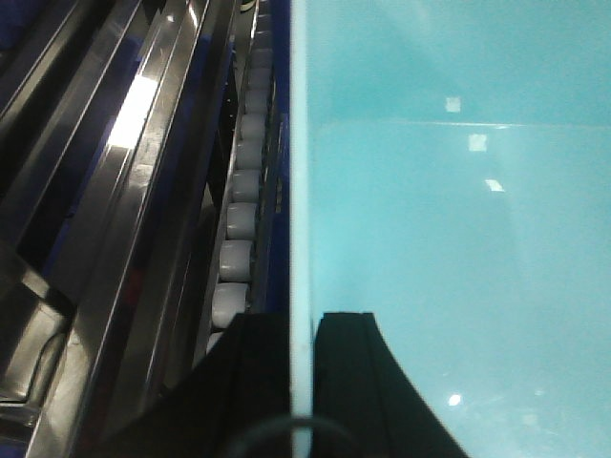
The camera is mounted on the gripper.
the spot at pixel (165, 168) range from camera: 400 millimetres.
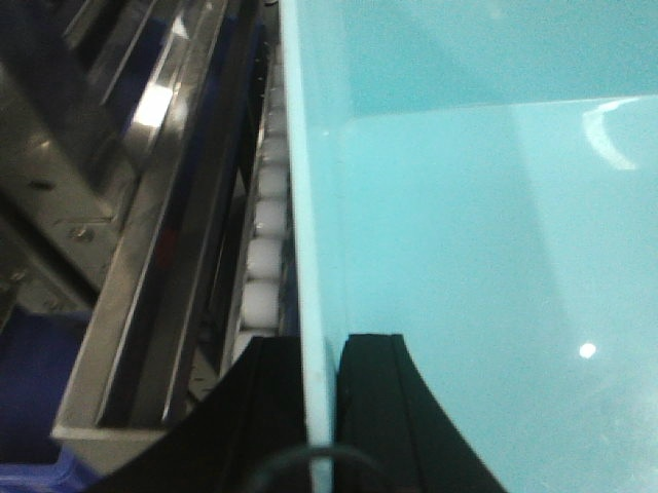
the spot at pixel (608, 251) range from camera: 205 millimetres.
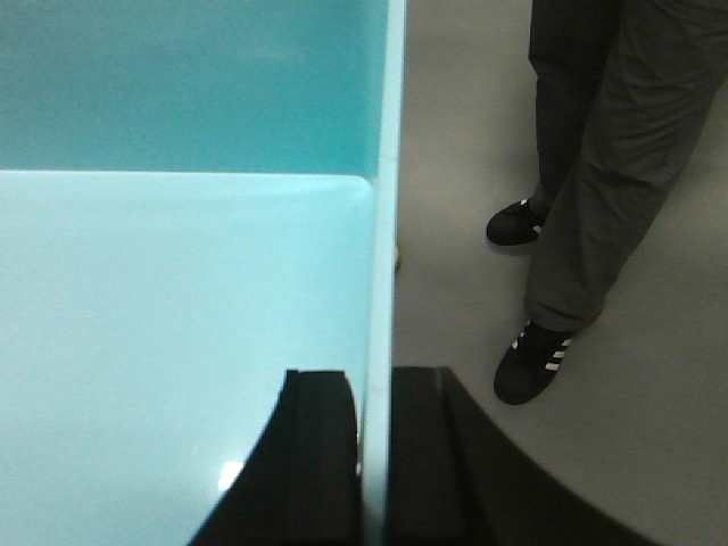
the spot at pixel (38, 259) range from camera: 224 millimetres.
